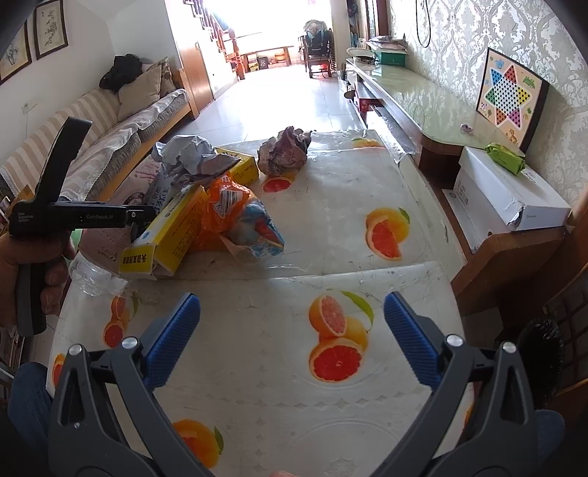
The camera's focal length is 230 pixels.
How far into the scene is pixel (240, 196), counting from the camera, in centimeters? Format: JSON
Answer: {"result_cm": 19.1}
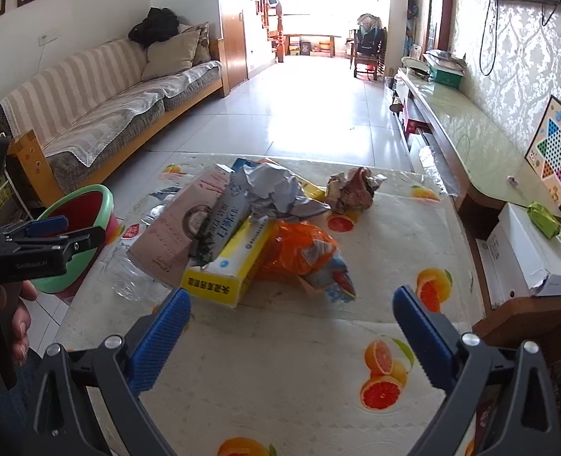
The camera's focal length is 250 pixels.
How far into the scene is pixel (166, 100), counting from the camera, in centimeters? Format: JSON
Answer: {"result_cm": 130.9}
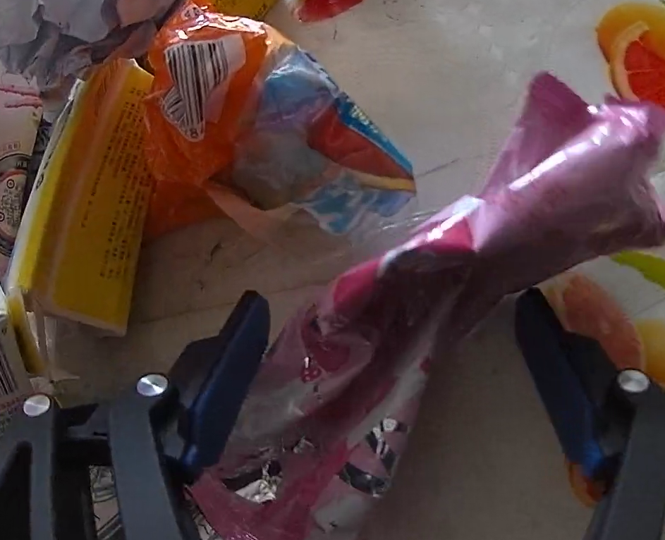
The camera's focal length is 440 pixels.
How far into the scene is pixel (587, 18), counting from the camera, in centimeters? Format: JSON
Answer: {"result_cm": 13.3}
